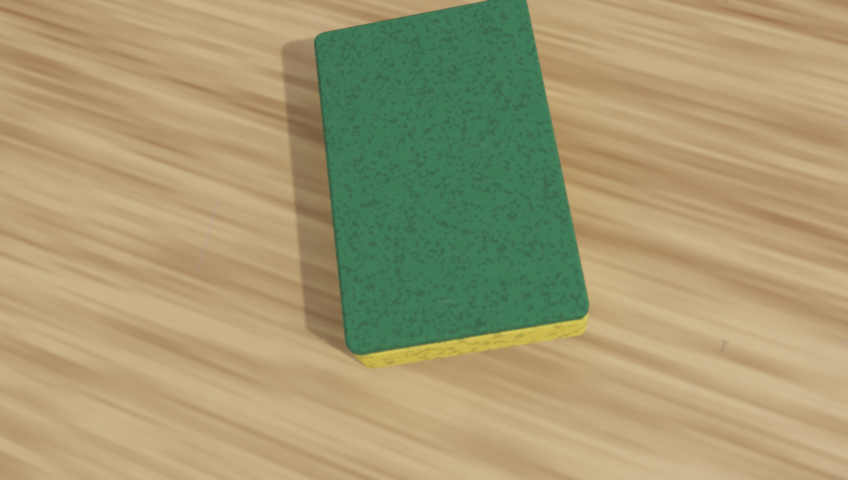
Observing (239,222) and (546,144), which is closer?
(546,144)

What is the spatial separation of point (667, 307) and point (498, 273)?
0.172 feet

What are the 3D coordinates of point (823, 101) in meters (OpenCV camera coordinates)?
(0.119, -0.041, 0.267)

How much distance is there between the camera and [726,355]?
0.806 feet

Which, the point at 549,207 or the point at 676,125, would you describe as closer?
the point at 549,207

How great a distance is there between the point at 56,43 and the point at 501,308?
0.189 meters

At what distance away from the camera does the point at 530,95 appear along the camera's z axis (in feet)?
0.830

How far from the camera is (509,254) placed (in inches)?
9.37

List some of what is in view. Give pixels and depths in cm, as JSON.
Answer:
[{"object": "sponge", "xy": [446, 186], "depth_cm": 24.7}]

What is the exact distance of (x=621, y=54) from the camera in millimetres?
281

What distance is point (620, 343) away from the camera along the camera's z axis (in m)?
0.251

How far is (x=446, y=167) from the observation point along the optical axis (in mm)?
249

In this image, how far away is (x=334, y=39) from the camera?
26.8 centimetres

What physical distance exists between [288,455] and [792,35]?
0.197 meters

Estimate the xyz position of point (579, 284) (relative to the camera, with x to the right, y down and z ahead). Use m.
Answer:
(0.040, 0.012, 0.233)

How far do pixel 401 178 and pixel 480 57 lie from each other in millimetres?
43

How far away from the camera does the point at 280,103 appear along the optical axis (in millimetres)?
292
